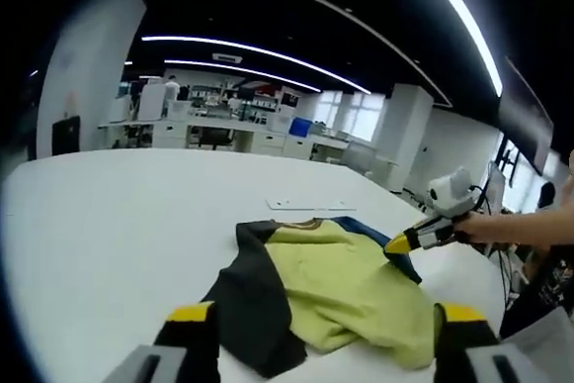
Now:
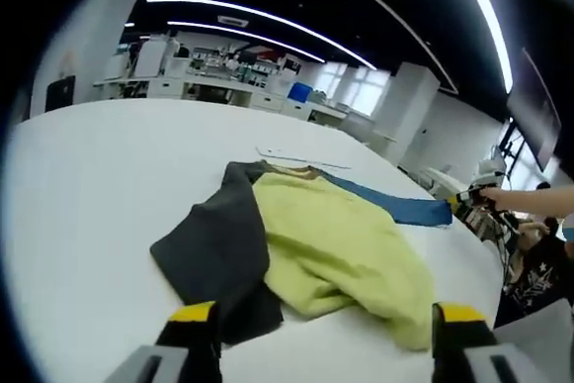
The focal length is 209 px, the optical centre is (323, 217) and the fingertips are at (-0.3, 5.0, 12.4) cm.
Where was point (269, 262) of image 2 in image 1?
[291, 315]
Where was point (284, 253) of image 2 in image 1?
[301, 304]
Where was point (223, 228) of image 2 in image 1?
[250, 290]
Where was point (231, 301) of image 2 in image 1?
[266, 347]
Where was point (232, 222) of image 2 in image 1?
[258, 286]
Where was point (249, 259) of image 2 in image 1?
[276, 315]
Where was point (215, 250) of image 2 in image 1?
[247, 309]
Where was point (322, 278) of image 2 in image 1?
[334, 321]
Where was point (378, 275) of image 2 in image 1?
[381, 312]
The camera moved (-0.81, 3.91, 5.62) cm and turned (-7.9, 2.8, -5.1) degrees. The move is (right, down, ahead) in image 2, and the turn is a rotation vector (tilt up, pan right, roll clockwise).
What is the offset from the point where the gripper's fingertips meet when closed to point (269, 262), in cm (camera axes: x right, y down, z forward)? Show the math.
In image 1: (291, 315)
Lens distortion: too large to triangulate
Depth by eye ≈ 20.1 cm
Right of the camera ≈ -5.4 cm
Down from the camera ≈ 4.5 cm
From the fingertips = (right, down, depth) - fingertips = (-5.4, 4.5, 20.1) - (-0.3, 5.0, 12.4) = (-5.1, -0.5, 7.7) cm
Would the fingertips close on that exact spot? no
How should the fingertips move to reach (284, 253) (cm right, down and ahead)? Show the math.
In image 1: (301, 304)
Lens distortion: too large to triangulate
Depth by eye ≈ 23.1 cm
Right of the camera ≈ -4.5 cm
Down from the camera ≈ 4.0 cm
From the fingertips = (right, down, depth) - fingertips = (-4.5, 4.0, 23.1) - (-0.3, 5.0, 12.4) = (-4.2, -1.0, 10.7) cm
Would the fingertips close on that exact spot? no
